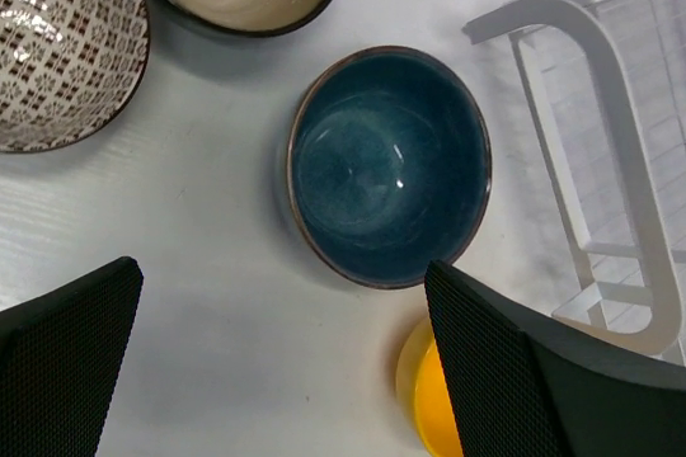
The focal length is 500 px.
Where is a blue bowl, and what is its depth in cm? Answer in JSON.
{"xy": [388, 164], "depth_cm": 35.1}
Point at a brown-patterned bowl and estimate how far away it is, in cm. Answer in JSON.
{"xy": [24, 28], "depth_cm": 25.5}
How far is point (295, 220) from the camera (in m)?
0.26
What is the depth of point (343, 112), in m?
0.33
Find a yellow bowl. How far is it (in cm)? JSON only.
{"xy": [417, 384], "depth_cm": 31.0}
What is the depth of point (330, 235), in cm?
33.0
